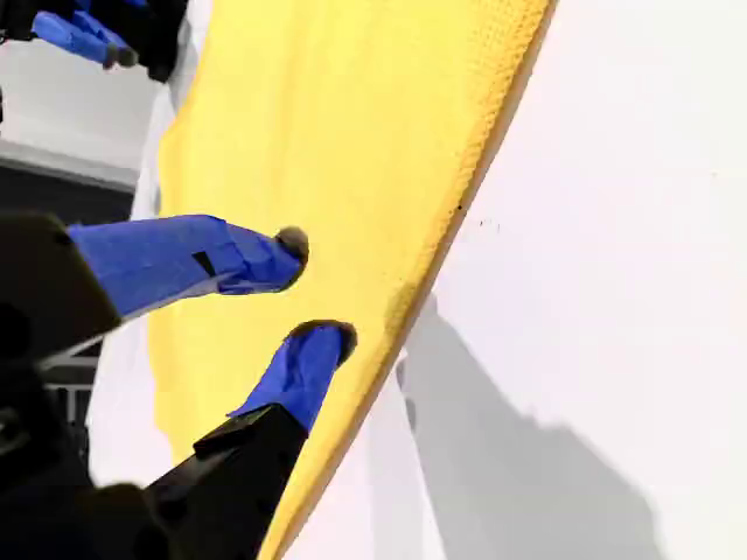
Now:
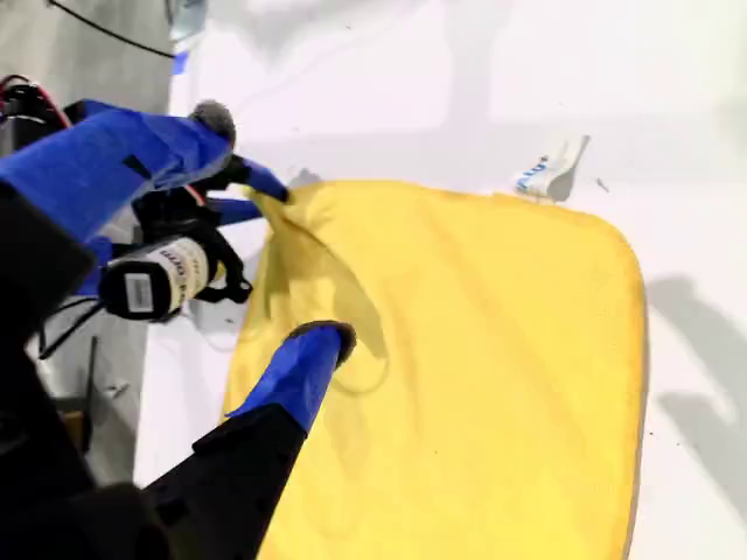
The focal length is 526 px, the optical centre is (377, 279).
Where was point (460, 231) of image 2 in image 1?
out of view
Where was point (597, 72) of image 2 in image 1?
out of view
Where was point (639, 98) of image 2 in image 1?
out of view
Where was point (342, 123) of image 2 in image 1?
out of view
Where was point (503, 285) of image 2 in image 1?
out of view
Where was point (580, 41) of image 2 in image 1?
out of view
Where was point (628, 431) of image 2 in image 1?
[429, 202]
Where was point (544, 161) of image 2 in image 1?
out of view
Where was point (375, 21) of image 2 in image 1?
out of view
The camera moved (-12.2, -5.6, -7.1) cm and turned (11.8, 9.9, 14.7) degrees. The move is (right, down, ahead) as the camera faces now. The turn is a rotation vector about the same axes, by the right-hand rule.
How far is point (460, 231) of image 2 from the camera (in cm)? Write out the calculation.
In image 1: out of view, so can't triangulate
Depth ≈ 28.7 cm
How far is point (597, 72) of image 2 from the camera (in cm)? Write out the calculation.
In image 1: out of view, so can't triangulate
Depth ≈ 23.5 cm
